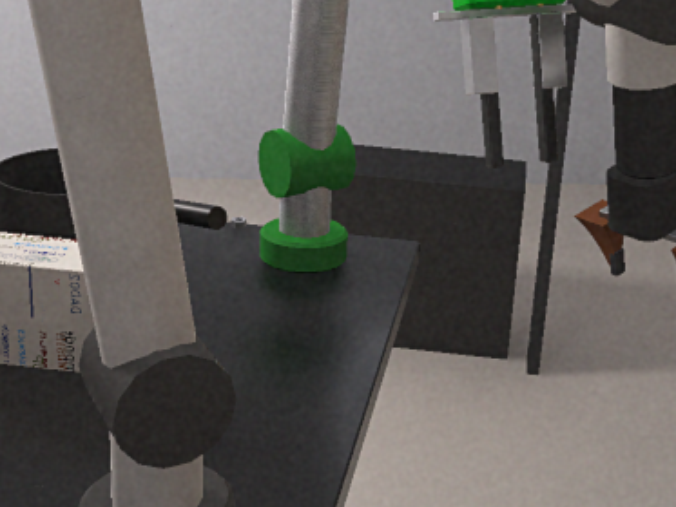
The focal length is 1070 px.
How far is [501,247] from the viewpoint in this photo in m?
2.66

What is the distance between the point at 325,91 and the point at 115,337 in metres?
0.52

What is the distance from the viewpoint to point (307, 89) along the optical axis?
1.10 m

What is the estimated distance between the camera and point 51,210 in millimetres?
1087

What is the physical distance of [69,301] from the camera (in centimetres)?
91.9

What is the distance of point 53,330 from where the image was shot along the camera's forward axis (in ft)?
3.06

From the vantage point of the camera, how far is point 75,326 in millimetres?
927

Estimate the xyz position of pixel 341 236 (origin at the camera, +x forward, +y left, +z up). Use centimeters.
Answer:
(117.7, -0.5, 1.9)

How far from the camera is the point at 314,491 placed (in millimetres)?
787

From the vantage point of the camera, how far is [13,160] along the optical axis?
119.0cm

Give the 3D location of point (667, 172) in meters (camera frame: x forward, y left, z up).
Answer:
(0.782, -0.247, 0.060)
